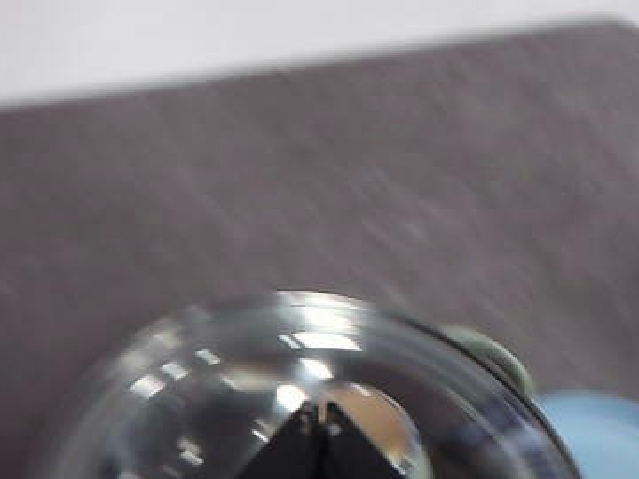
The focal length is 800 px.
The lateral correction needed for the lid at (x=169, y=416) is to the left.
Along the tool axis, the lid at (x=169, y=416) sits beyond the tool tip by 215 mm.
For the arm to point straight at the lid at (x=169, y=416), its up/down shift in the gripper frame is 126 mm down.
